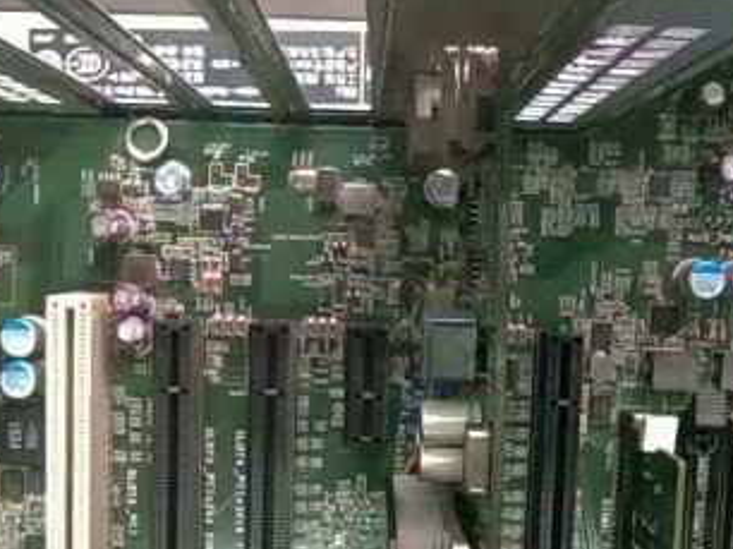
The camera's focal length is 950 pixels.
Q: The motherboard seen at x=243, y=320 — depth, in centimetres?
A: 21 cm
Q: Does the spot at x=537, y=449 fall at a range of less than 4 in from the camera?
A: no
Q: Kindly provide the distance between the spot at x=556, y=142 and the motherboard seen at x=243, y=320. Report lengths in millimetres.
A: 78 mm
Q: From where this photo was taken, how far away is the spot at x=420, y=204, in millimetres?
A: 205 mm
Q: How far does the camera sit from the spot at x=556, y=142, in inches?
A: 8 in
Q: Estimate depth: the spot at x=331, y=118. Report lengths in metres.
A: 0.20 m
